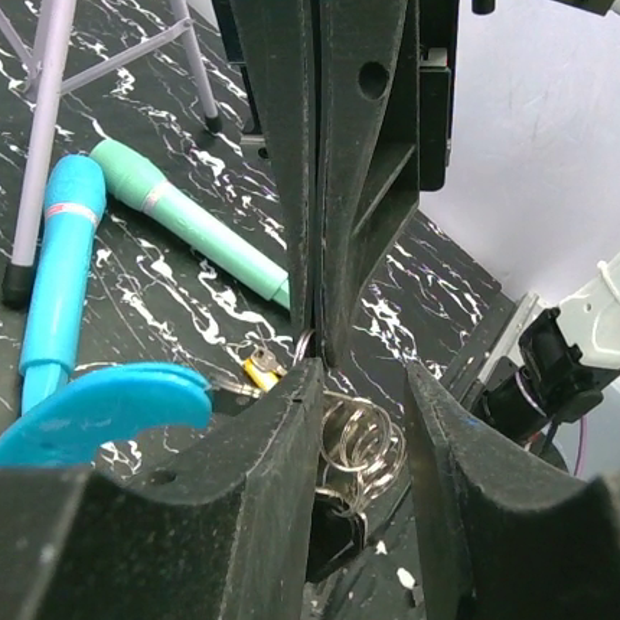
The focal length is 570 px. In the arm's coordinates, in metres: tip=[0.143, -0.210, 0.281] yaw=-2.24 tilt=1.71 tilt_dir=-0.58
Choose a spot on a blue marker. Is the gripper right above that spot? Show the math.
Blue marker: at (77, 192)
Going straight down, the gripper lands: below the image
Offset right in the image ≈ -0.135 m
Offset up in the image ≈ 0.287 m
Image right, in the arm's axes = (cos(yaw), sin(yaw)) = (cos(-2.24), sin(-2.24)) = (-0.620, -0.784)
Image up, in the arm's axes = (-sin(yaw), cos(yaw)) = (0.784, -0.620)
Move = offset right × image right + offset up × image up = -0.135 × (-0.620, -0.784) + 0.287 × (0.784, -0.620) = (0.309, -0.072) m
Target = tip + move = (0.143, -0.210) + (0.309, -0.072) = (0.452, -0.282) m
Distance to move = √(0.309² + (-0.072)²) = 0.317 m
Lined up (within 0.02 m)? 0.317 ≥ 0.02, so no
